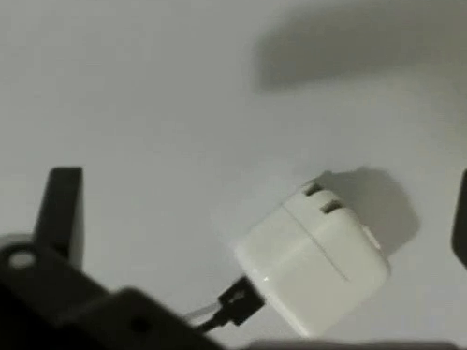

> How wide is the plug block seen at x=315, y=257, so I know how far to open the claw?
roughly 50 mm
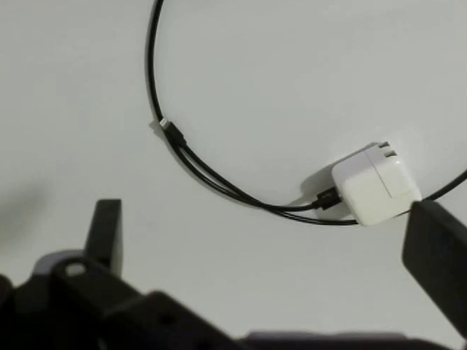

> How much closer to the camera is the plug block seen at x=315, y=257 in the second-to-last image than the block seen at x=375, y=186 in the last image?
80 mm
